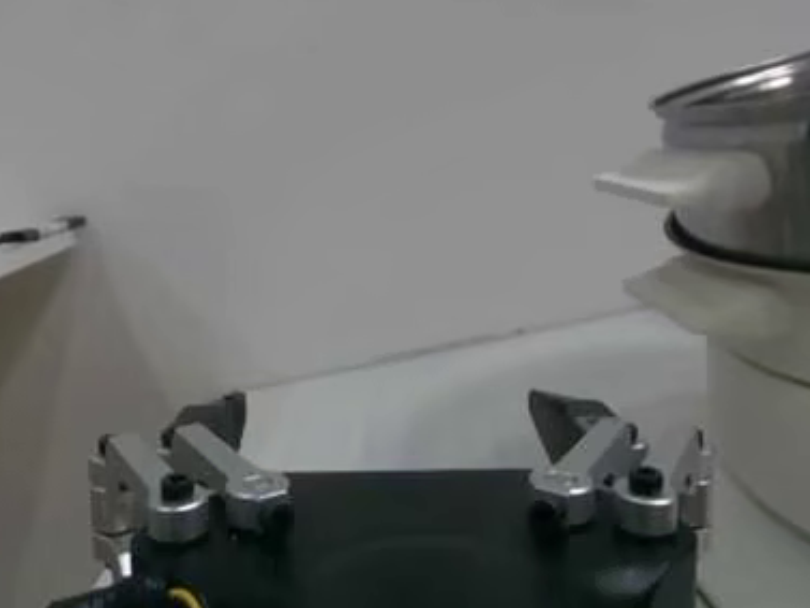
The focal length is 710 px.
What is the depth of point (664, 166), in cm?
32.3
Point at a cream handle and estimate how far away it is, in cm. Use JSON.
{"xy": [673, 179], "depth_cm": 30.6}
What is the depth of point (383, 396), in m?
0.636
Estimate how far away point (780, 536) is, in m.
0.344
